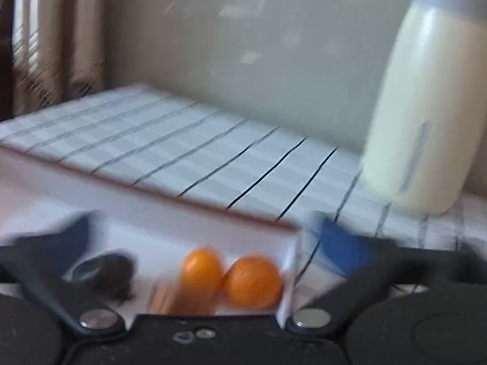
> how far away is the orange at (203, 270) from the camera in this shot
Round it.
around 23 centimeters
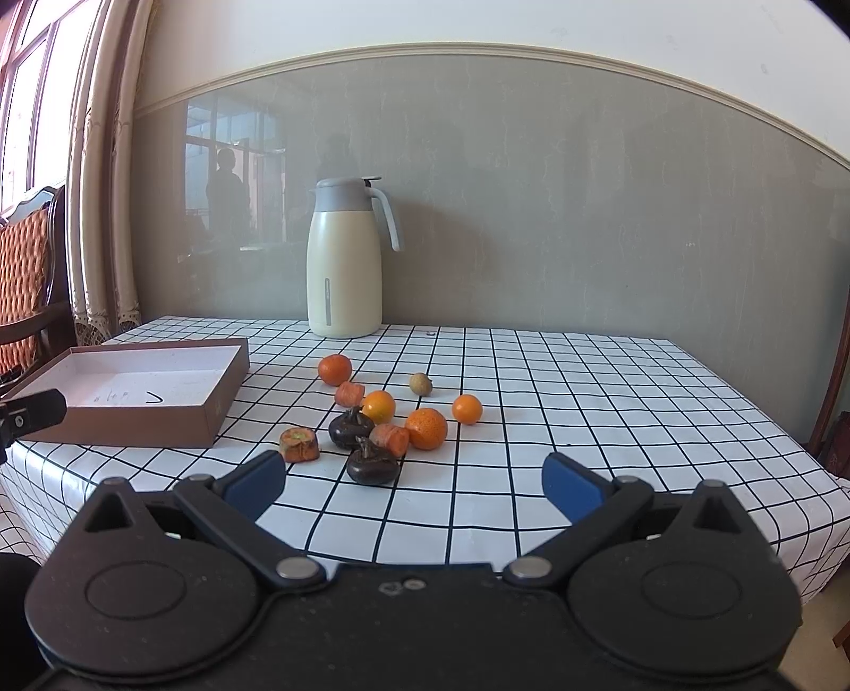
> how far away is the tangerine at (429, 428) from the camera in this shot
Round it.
around 36 centimeters
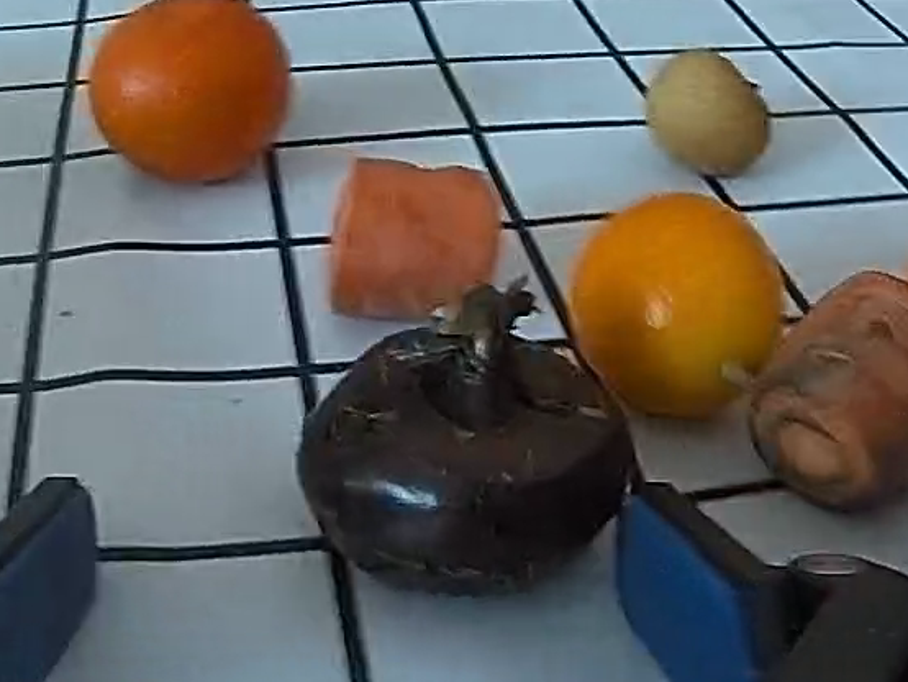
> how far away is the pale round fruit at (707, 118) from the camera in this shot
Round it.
around 26 centimeters
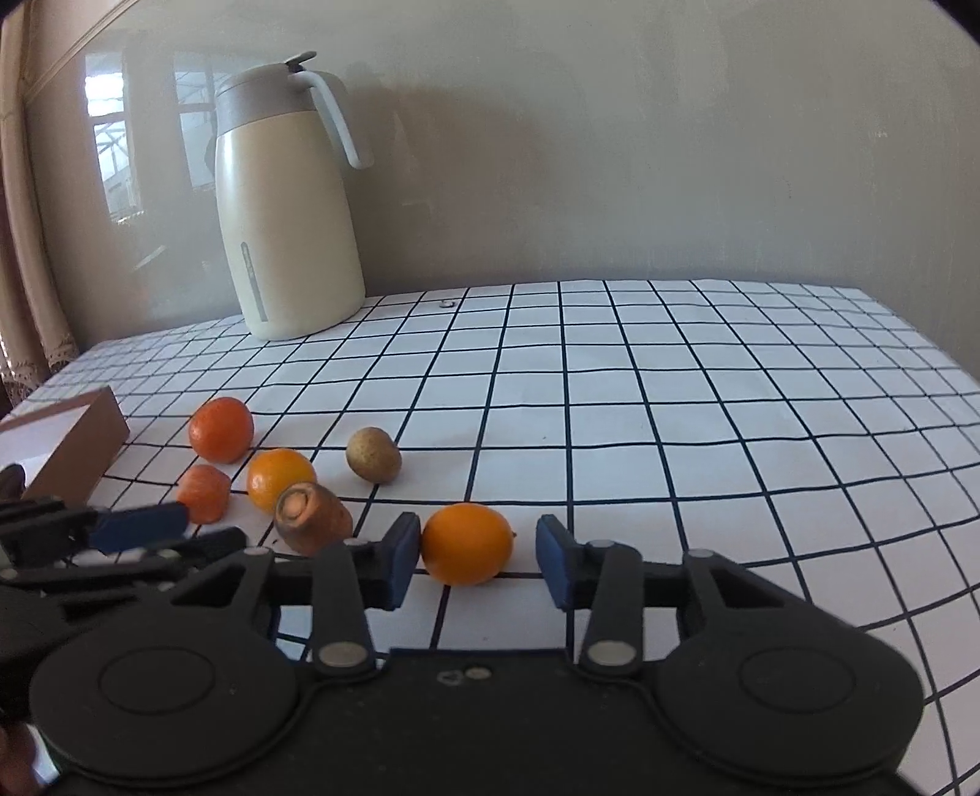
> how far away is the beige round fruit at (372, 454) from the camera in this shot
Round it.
around 22 centimeters
